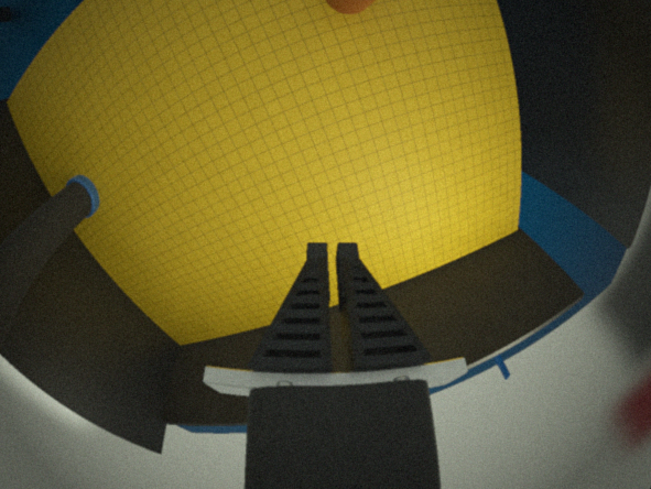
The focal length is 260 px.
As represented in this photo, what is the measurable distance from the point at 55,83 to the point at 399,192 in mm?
693

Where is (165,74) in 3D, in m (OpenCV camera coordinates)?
(-0.240, -0.253, 0.288)

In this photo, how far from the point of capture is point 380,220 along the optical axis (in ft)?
1.592

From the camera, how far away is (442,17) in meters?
0.277

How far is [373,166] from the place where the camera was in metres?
0.422

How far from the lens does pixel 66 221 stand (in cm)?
29.1

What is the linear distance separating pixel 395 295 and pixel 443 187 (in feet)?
0.825

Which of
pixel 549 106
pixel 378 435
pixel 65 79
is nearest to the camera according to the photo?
pixel 378 435

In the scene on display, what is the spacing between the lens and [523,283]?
1.452ft

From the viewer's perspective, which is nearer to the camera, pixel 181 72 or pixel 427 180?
pixel 181 72

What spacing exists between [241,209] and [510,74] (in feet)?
1.845

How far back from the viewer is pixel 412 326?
489mm

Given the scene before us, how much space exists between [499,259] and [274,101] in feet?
1.835

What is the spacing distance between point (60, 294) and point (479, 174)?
882 mm

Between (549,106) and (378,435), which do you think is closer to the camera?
(378,435)

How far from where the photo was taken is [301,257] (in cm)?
51.3

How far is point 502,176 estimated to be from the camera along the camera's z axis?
0.457 m

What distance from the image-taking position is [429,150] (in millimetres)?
413

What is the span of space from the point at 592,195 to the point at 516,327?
455 millimetres

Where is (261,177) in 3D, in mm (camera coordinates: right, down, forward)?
(-104, -108, 411)

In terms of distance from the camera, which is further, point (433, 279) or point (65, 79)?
point (433, 279)

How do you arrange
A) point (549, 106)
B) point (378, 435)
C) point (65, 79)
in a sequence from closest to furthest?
1. point (378, 435)
2. point (65, 79)
3. point (549, 106)

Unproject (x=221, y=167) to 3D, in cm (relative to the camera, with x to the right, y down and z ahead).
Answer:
(-16.7, -12.2, 39.1)
